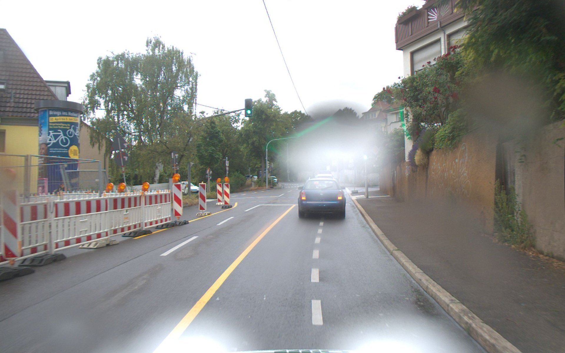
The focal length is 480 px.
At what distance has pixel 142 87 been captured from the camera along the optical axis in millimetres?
37902

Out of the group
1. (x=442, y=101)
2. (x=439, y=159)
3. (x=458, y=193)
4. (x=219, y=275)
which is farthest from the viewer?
(x=442, y=101)

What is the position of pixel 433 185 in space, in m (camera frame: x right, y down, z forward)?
(5.32, 0.42, 17.26)

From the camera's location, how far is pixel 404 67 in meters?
22.2

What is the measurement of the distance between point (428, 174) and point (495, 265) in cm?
1086

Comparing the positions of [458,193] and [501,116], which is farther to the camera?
[458,193]

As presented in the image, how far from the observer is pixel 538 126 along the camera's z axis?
896cm

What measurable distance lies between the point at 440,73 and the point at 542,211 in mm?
12582

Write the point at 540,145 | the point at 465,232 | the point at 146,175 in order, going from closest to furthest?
the point at 540,145
the point at 465,232
the point at 146,175

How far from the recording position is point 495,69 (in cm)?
965

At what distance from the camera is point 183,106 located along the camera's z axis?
121ft

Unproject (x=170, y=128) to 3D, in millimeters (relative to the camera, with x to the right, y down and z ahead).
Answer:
(-8505, -3137, 34674)

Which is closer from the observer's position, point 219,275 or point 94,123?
point 219,275

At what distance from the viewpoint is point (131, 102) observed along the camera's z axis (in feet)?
120

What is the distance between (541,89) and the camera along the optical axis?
861cm

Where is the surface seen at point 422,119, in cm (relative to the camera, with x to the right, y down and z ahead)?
(586, -223, 2053)

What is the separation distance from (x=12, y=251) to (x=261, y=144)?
178 feet

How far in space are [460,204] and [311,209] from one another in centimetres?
505

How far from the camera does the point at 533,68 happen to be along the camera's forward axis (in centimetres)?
860

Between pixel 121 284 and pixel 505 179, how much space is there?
27.5ft

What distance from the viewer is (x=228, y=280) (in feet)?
23.0

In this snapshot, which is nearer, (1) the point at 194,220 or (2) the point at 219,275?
(2) the point at 219,275

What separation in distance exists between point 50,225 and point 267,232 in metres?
5.85
